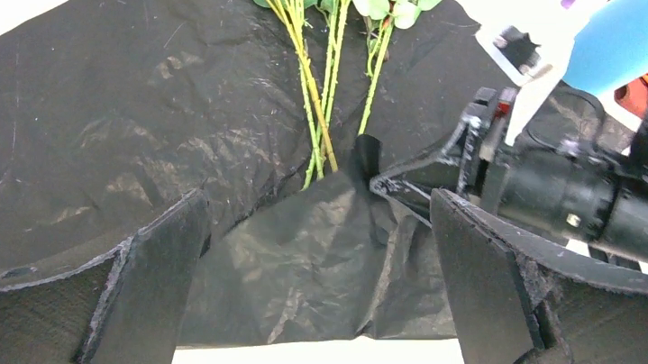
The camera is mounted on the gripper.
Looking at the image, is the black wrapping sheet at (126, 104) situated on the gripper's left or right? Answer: Left
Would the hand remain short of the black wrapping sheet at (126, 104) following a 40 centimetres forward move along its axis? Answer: No
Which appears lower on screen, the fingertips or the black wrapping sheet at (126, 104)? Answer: The fingertips
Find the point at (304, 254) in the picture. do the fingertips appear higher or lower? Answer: Higher
